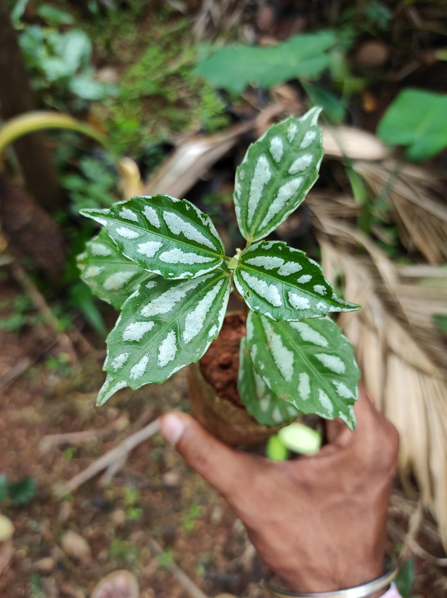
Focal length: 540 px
the fallen branch at 110,458/the plant crown farther from lens: the fallen branch
depth of the variegated green leaf at 163,236: 261 millimeters
camera range to the surface at 308,365: 290 millimeters
distance between the fallen branch at 110,458 and the plant crown at 202,279: 332 millimeters
the surface at 397,508 z distance from camera: 535 millimeters
camera-to-surface at 6,317 distance: 595 millimeters
